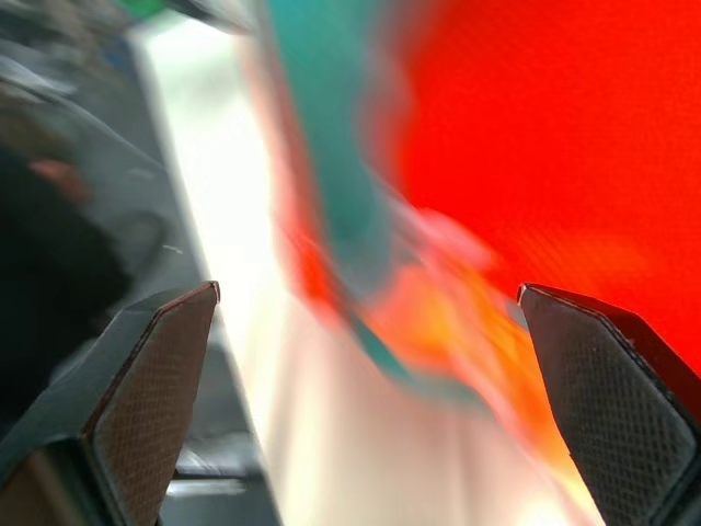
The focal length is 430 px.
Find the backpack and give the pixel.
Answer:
(548,164)

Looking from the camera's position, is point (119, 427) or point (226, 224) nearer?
point (119, 427)

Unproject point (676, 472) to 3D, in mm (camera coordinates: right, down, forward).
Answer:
(44, 28, 56)

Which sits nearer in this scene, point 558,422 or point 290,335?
point 558,422

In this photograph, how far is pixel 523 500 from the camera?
0.170 metres

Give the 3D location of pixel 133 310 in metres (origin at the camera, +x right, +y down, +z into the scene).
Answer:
(-0.038, 0.009, 0.077)

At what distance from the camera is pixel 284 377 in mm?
243

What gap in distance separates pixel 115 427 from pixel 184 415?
25 mm

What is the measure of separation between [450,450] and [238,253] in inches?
7.59

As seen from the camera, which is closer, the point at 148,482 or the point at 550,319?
the point at 148,482

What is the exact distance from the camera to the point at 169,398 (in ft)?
0.245

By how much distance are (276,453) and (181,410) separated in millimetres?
161

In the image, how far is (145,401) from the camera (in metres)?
0.066

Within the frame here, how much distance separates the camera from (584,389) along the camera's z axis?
76 mm

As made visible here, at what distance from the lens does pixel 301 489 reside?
0.209m

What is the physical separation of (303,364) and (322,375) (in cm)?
1.5

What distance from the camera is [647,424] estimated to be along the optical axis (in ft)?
0.198

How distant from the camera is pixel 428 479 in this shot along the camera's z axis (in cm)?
18.8
